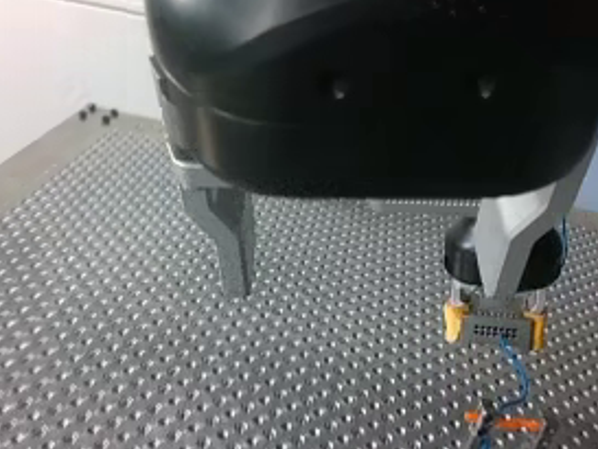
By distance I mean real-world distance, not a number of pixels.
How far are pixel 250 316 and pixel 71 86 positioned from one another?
1007mm

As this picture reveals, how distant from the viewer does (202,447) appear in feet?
1.403

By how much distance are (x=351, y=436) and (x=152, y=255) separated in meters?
0.265

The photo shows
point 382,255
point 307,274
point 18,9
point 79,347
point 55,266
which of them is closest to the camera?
point 79,347

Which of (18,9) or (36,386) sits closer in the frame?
(36,386)

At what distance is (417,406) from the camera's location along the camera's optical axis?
1.626ft

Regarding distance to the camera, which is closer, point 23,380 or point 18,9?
point 23,380

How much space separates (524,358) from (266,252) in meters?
0.258

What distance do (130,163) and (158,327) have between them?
31.1 cm

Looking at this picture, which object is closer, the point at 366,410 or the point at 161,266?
the point at 366,410

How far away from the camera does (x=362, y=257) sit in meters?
0.675

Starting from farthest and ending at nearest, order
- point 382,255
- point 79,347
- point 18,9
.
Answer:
point 18,9 → point 382,255 → point 79,347

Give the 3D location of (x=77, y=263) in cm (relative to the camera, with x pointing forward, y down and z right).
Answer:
(58.8, 3.5, -19.3)

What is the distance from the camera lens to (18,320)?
0.509m

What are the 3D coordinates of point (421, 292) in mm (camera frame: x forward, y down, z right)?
(633, 65, 118)

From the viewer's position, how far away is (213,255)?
634 mm

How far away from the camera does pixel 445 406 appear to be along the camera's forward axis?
49.6cm

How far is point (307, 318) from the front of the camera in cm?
56.7

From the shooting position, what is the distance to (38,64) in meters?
1.385

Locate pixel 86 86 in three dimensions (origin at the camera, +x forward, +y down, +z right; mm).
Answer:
(1391, -282, -434)

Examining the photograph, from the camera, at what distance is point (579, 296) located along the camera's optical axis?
2.199 feet

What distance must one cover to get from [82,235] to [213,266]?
0.418ft

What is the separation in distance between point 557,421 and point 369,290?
0.659ft
